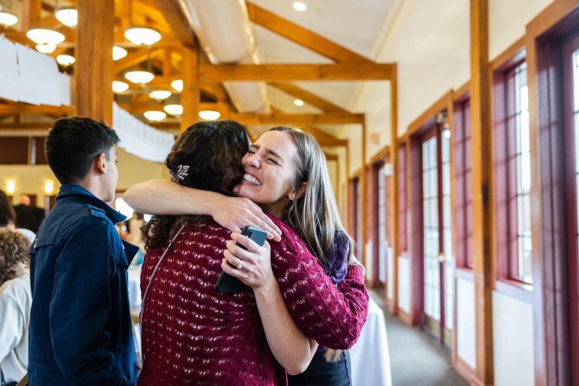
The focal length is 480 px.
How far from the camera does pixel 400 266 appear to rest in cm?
657

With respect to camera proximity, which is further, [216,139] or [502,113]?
[502,113]

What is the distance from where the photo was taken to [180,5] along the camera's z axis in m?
5.29

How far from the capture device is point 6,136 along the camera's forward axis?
13945mm

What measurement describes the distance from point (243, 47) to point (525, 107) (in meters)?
3.60

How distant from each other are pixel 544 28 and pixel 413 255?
3.72 meters

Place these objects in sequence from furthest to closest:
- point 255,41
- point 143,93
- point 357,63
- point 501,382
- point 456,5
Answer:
point 143,93, point 255,41, point 357,63, point 456,5, point 501,382

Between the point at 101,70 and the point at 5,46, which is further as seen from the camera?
the point at 101,70

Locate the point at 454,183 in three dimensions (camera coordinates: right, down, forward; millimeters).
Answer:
(1421, -81, 4145)

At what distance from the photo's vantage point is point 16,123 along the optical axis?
45.4 ft

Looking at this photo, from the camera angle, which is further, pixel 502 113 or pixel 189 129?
pixel 502 113

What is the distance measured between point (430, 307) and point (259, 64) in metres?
3.73

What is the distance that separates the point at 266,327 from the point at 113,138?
963 mm

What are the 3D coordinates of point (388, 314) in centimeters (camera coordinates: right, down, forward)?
(135, 167, 660)

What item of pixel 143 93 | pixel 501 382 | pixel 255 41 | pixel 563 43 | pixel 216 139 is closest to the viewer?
pixel 216 139

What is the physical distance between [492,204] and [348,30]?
432 centimetres

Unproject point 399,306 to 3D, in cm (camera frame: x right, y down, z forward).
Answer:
(149, 154, 654)

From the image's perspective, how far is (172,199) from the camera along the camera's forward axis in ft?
3.78

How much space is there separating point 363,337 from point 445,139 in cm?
308

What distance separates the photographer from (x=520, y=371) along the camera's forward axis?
9.53 feet

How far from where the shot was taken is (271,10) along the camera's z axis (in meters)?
6.71

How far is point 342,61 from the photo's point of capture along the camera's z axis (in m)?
6.69

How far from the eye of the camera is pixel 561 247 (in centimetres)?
249
